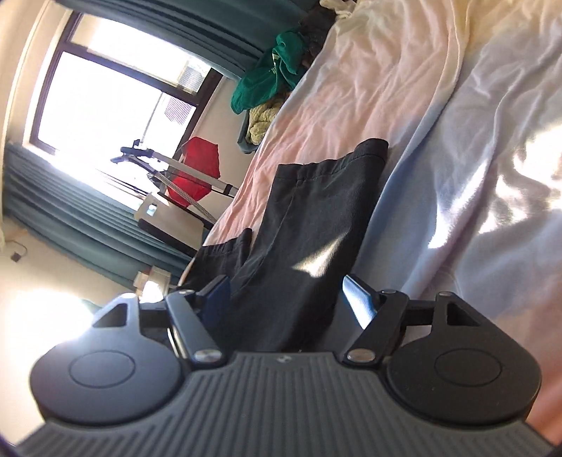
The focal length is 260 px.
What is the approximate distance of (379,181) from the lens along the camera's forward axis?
0.783 feet

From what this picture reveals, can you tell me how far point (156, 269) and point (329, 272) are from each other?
6.468ft

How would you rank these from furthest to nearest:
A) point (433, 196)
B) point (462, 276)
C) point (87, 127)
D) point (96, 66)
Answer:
point (87, 127) → point (96, 66) → point (433, 196) → point (462, 276)

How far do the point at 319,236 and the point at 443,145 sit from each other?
0.497ft

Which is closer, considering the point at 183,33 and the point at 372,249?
the point at 372,249

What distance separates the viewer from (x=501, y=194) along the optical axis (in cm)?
12.1

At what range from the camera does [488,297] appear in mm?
111

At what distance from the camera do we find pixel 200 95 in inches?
61.19

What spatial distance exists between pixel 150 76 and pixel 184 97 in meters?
0.311

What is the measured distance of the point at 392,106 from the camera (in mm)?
266

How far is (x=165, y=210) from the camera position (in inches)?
47.67

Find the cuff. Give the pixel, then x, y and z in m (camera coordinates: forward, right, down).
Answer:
(332, 166), at (0.299, 0.060, -0.072)

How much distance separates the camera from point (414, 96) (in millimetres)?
235

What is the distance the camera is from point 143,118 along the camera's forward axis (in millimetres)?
1627

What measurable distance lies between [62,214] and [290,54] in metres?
2.058

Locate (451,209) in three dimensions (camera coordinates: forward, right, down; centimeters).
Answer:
(15.4, 11.8, -1.2)

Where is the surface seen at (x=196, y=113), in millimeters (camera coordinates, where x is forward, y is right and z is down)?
(1609, -585, -778)

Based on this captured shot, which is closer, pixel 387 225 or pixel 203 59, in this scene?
pixel 387 225
